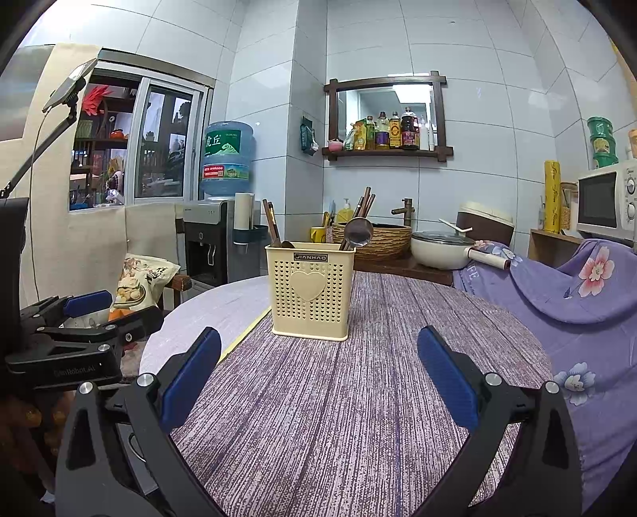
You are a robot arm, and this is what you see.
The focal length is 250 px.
The distance between the lens and the ladle seen at (358, 232) is 38.2 centimeters.
The distance between the lens and point (152, 365) is 27.4 centimeters.
The distance between the lens and point (137, 218) is 93.8 centimeters.
The distance between the lens and point (411, 181) is 126.0 centimeters.
The distance between the lens and point (157, 162) is 105.4 centimeters.
The distance between the lens and point (437, 255) is 85.1 centimeters.
Of point (514, 335) and point (467, 236), the lower depth value goes to point (514, 335).
